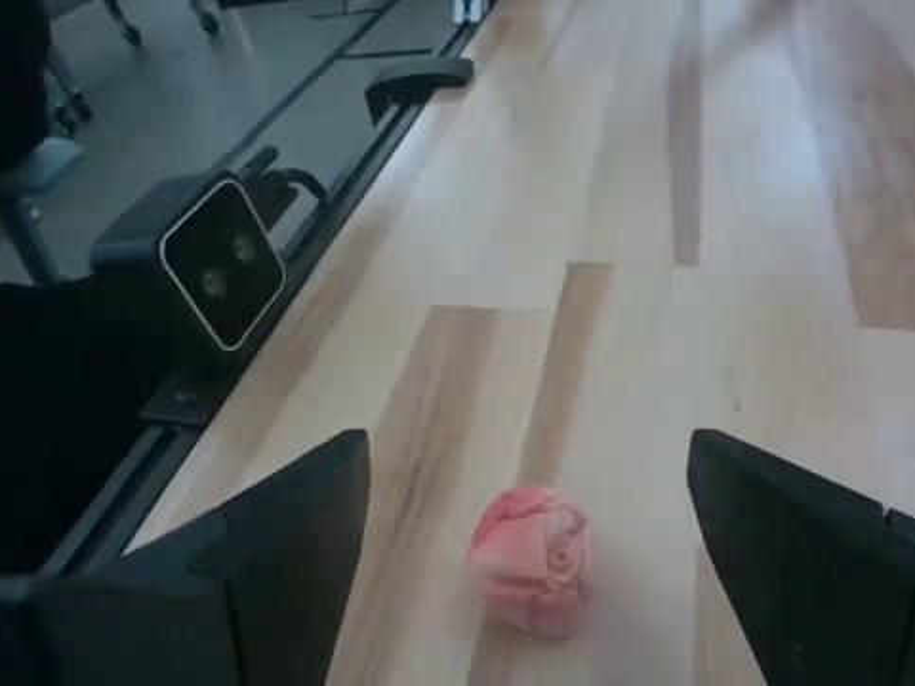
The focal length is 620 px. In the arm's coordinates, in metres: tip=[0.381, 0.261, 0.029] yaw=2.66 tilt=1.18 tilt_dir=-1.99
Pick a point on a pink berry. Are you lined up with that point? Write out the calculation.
Pink berry: pixel (530, 559)
Going straight down, the gripper lands at: (542, 515)
Gap right in the image ≈ -0.003 m
Gap up in the image ≈ -0.009 m
Image right, in the arm's axes = (cos(yaw), sin(yaw)) = (cos(2.66), sin(2.66)) = (-0.886, 0.463)
Image up, in the arm's axes = (-sin(yaw), cos(yaw)) = (-0.463, -0.886)
Move = gap right × image right + gap up × image up = -0.003 × (-0.886, 0.463) + (-0.009) × (-0.463, -0.886) = (0.007, 0.007) m
Target = tip + move = (0.381, 0.261) + (0.007, 0.007) = (0.388, 0.268) m
Distance to move = √(0.007² + 0.007²) = 0.010 m
Lined up (within 0.02 m)? 0.010 < 0.02, so yes
